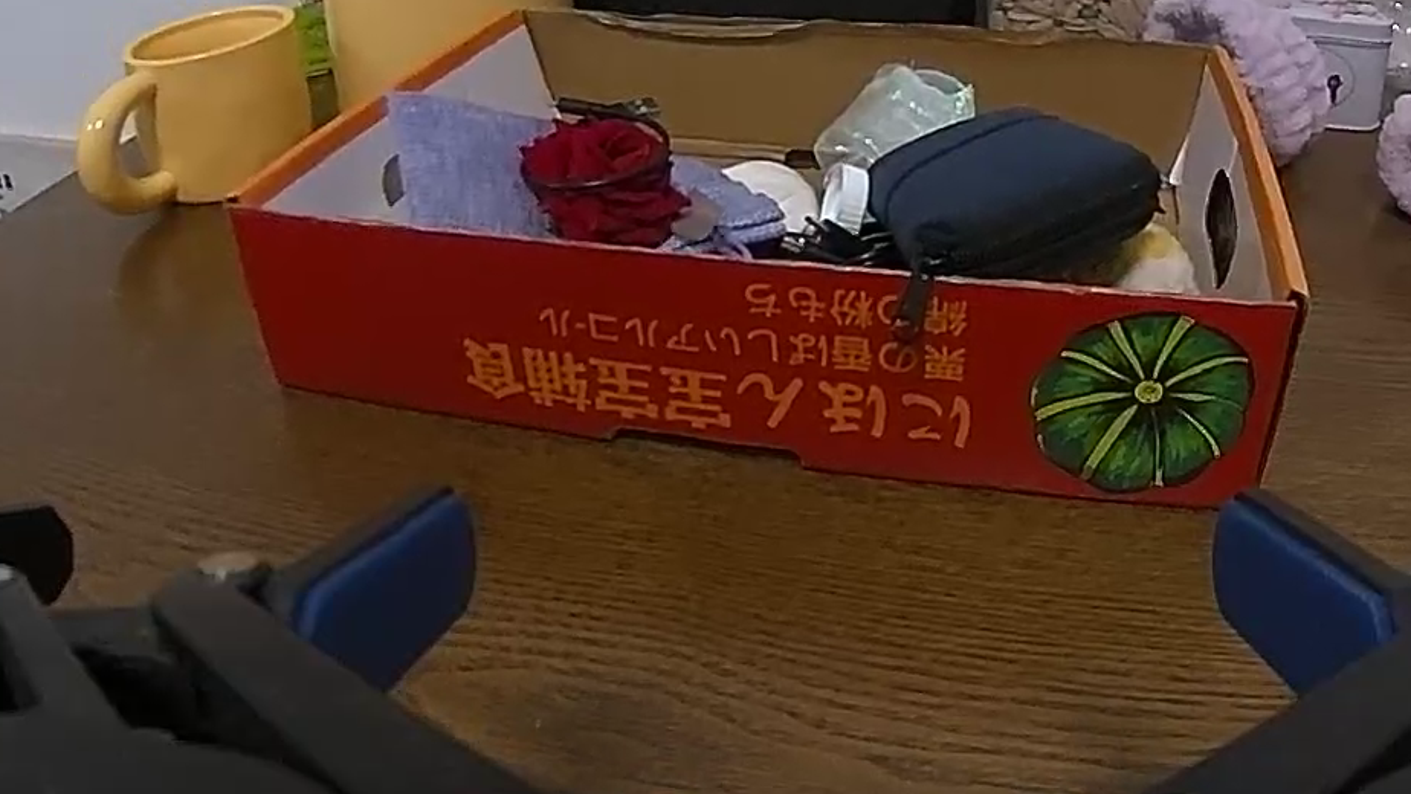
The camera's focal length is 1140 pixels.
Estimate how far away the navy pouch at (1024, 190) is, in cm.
30.7
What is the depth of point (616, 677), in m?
0.259
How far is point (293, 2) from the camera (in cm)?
66.2
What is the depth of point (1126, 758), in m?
0.235
